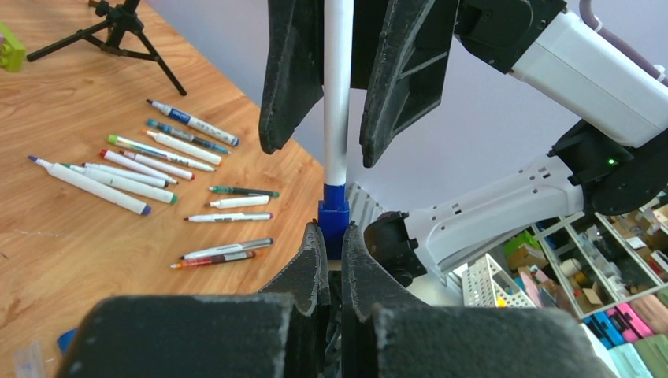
The distance from the camera to the spot at (139, 183) is 370 mm.
From the lens, the spot at (139, 209) is about 356 mm away.
Seen from the camera, the spot at (632, 254) lies at a depth of 3716 mm.
The spot at (206, 184) has a depth from the camera of 455 mm.
The actual distance between the spot at (206, 184) and the spot at (139, 183) is close to 94 mm.
Relative to the camera, the spot at (255, 276) sits at a depth of 420 mm.
